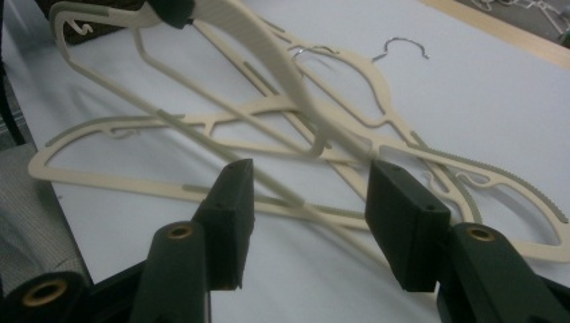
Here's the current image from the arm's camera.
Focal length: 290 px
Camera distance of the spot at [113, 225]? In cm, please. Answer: 21.7cm
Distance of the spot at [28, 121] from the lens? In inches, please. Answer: 10.8in
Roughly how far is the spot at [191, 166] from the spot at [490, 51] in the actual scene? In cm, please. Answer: 37.7cm
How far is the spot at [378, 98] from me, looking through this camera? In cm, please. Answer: 29.8cm
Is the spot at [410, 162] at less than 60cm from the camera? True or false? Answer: true
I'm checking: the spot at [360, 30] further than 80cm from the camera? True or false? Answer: false
